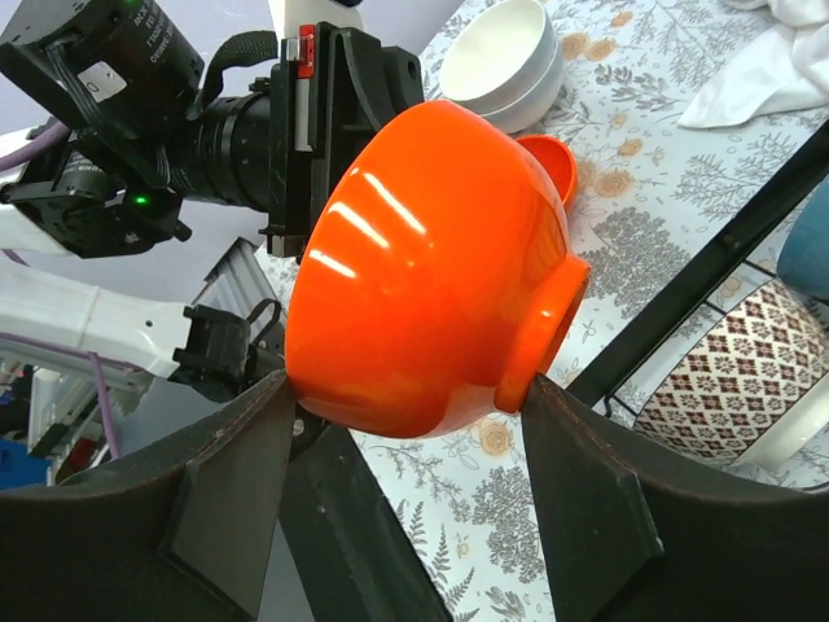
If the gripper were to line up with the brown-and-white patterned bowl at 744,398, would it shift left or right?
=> Right.
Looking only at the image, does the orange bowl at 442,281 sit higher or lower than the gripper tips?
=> Higher.
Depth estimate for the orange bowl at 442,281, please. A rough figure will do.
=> 5 inches.
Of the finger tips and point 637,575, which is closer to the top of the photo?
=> The finger tips.
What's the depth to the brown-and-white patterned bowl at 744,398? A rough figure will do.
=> 9 inches.
